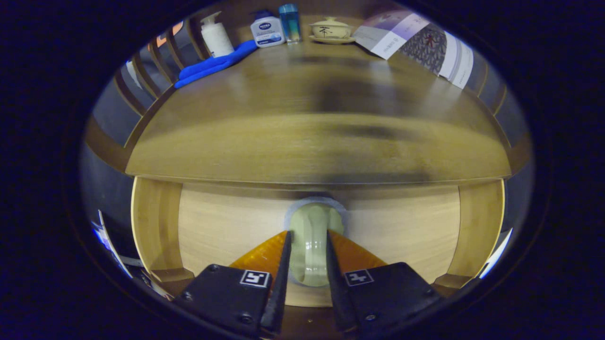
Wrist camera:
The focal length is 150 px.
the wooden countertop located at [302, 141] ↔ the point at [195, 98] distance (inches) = 6.5
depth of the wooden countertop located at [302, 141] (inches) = 3.4
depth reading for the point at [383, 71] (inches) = 4.8
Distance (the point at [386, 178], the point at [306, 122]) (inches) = 2.4
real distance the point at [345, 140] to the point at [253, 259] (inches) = 4.2
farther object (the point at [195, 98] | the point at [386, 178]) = point at [195, 98]
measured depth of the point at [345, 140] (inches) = 3.3
